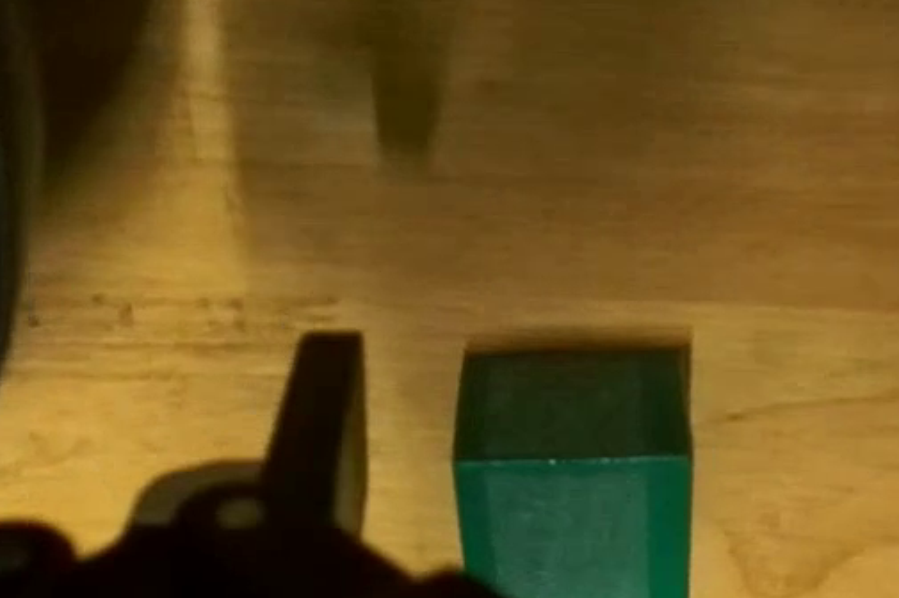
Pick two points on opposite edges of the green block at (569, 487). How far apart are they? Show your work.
Real size ≈ 3.6 cm
Edges: (456, 487), (691, 487)
Size in pixels = 691 − 456 = 235 px
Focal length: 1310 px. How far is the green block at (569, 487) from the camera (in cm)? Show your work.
Depth = focal length × real size / size in pixels = 1310 × 3.6 / 235 = 20.1 cm
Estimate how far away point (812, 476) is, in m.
0.224
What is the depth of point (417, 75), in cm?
18.7
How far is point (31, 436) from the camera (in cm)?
23.0
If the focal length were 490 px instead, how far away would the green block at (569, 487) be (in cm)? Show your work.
Depth = focal length × real size / size in pixels = 490 × 3.6 / 235 = 7.5 cm
